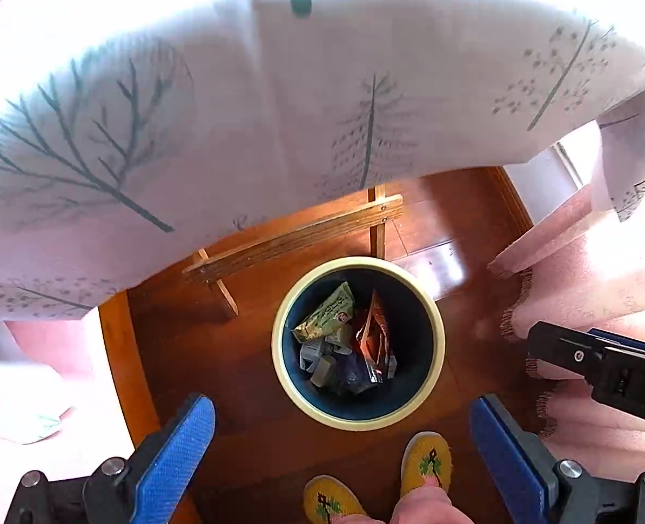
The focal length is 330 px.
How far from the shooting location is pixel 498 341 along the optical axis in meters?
0.677

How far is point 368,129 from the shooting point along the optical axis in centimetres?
14.6

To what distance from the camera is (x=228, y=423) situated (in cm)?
62.1

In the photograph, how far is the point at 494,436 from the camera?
0.080 meters

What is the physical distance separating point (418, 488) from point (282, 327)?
419mm

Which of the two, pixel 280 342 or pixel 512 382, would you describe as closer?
pixel 280 342

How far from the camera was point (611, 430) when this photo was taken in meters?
0.347

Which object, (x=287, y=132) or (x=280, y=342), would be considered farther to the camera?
(x=280, y=342)

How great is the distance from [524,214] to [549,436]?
52.9 centimetres

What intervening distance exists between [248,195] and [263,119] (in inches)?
2.16

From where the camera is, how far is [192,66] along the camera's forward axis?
0.083m

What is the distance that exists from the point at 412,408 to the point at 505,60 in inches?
16.31

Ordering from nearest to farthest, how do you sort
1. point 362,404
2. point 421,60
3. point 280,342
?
point 421,60
point 280,342
point 362,404

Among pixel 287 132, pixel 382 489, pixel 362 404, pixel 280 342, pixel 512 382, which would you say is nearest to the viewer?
pixel 287 132

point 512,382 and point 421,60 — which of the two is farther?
point 512,382

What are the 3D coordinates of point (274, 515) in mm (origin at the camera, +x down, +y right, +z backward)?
(538, -113, -557)

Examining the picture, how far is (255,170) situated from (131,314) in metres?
0.697

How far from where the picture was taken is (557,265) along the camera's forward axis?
505 mm

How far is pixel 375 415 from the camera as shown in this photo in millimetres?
428

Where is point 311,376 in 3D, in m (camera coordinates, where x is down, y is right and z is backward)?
(0.212, -0.022, -0.591)

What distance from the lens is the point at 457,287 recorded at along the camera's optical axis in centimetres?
71.3

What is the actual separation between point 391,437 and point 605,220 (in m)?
0.584

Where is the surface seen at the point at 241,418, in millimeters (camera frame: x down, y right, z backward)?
(322, -173, -625)
